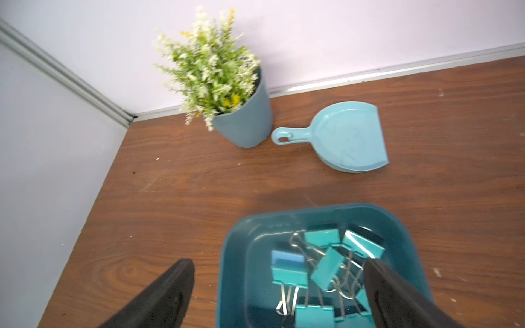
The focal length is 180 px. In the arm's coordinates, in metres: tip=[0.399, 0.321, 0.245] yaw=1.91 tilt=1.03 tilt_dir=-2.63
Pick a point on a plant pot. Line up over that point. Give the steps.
Plant pot: at (244, 125)
Going straight down, the gripper lands at: (308, 279)
Gap right in the picture ≈ -0.083 m
Gap up in the picture ≈ 0.227 m
Picture right, in the arm's axes = (cos(yaw), sin(yaw)) = (cos(1.91), sin(1.91)) = (-0.333, 0.943)
Picture up, in the arm's axes = (-sin(yaw), cos(yaw)) = (-0.943, -0.333)
Move = gap right × picture right + gap up × picture up = -0.083 × (-0.333, 0.943) + 0.227 × (-0.943, -0.333) = (-0.186, -0.154) m
Target = tip + move = (0.399, 0.321) + (-0.186, -0.154) = (0.213, 0.167) m
Length of the move = √((-0.186)² + (-0.154)²) = 0.241 m
Lined up already (within 0.02 m)? 0.241 ≥ 0.02, so no
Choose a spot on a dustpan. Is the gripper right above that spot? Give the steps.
Dustpan: at (349, 136)
Going straight down, the gripper lands at: (308, 279)
Gap right in the picture ≈ 0.103 m
Gap up in the picture ≈ 0.229 m
Picture right, in the arm's axes = (cos(yaw), sin(yaw)) = (cos(1.91), sin(1.91)) = (-0.333, 0.943)
Picture up, in the arm's axes = (-sin(yaw), cos(yaw)) = (-0.943, -0.333)
Move = gap right × picture right + gap up × picture up = 0.103 × (-0.333, 0.943) + 0.229 × (-0.943, -0.333) = (-0.250, 0.021) m
Target = tip + move = (0.399, 0.321) + (-0.250, 0.021) = (0.149, 0.342) m
Length of the move = √((-0.250)² + 0.021²) = 0.251 m
Lined up (within 0.02 m)? 0.251 ≥ 0.02, so no
